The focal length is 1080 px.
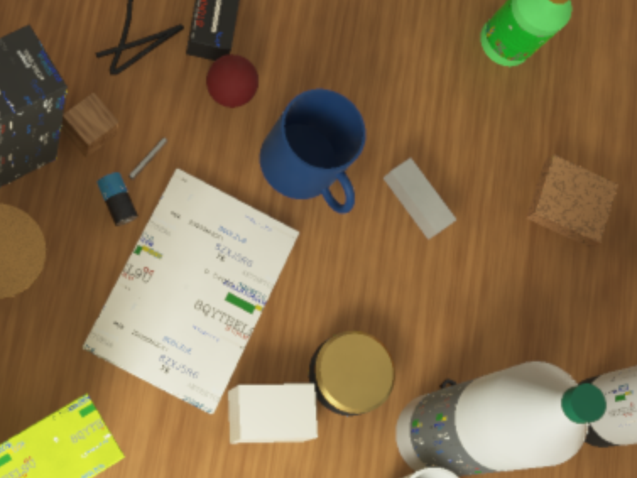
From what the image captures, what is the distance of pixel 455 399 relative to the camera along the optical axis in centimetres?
101.4

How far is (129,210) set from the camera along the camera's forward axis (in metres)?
1.10

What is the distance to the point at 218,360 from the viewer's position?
1.10 m

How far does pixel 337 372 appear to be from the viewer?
110.6cm

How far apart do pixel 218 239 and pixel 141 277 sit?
0.09 metres

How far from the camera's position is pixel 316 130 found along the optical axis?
1.20 meters

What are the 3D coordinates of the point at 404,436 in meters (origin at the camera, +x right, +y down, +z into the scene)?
(0.087, 0.202, 1.119)

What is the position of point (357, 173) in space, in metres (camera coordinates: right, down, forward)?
(0.042, -0.073, 1.208)

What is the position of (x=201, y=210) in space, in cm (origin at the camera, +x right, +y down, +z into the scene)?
(-12.3, -3.0, 113.5)

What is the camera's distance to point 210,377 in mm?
1092

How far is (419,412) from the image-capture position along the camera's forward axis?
1092 mm

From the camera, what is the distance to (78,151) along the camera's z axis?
3.693ft

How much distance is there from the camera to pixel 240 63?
1.14m
